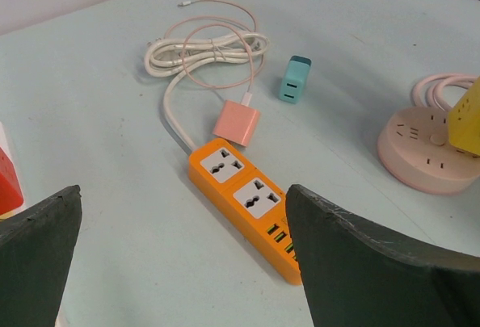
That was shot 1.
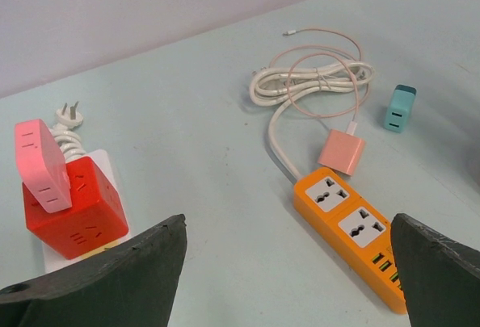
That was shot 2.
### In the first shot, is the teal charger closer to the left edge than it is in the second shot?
yes

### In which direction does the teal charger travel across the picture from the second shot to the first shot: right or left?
left

